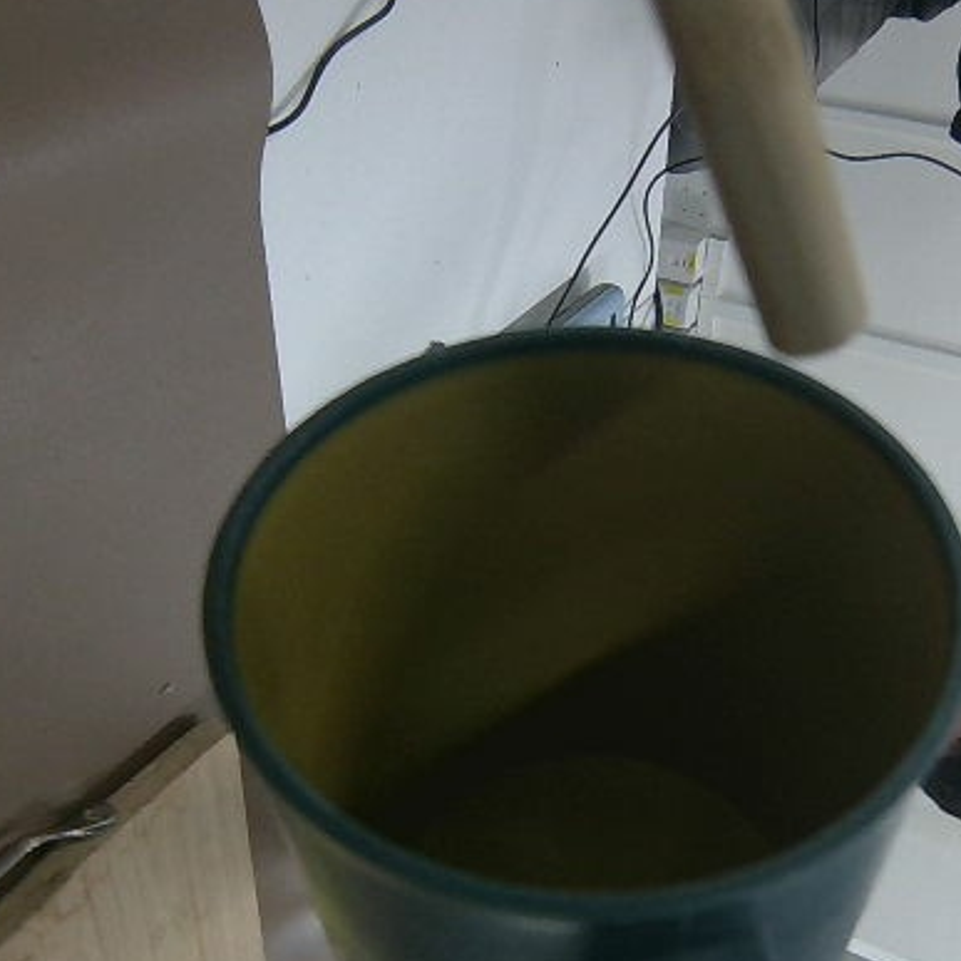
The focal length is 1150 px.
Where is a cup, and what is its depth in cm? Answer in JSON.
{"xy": [589, 617], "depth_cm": 17.2}
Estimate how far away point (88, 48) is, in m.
0.334
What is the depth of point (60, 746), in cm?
41.5
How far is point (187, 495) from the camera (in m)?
0.436
